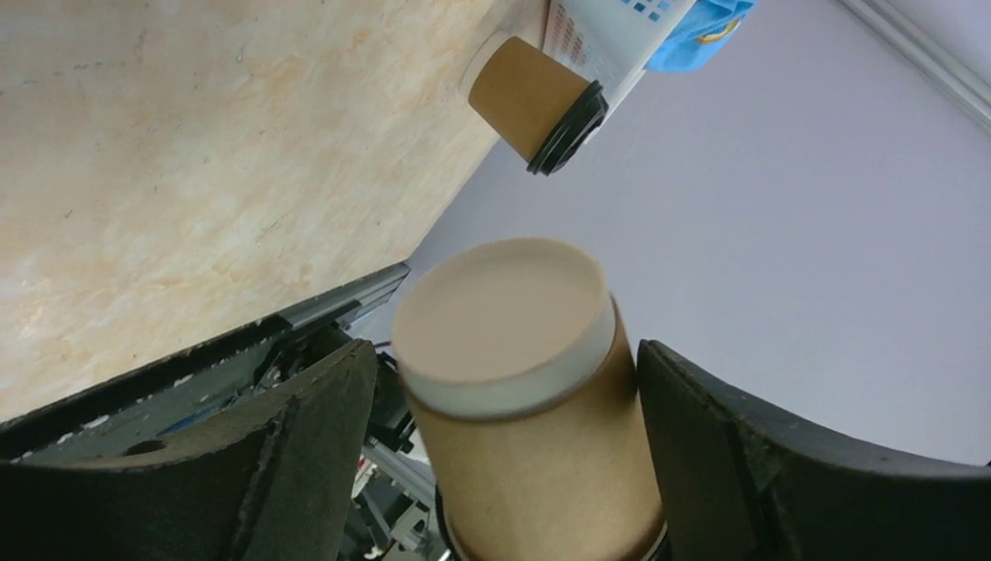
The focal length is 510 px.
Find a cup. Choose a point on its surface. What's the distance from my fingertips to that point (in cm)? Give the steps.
Where the fingertips would meet: pixel (503, 346), depth: about 14.9 cm
Cup: pixel (511, 344), depth: about 12.5 cm
Ahead = object depth - fingertip depth = 12.5 - 14.9 = -2.4 cm
Right of the fingertips: about 0.2 cm
Down from the fingertips: about -0.4 cm
Total distance = sqrt(ahead^2 + right^2 + down^2) = sqrt((-2.4)^2 + 0.2^2 + (-0.4)^2) = 2.4 cm
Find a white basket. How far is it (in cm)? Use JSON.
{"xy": [603, 34], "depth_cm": 39.8}
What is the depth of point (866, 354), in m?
0.791
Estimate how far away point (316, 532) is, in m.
0.099
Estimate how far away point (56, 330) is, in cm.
19.1
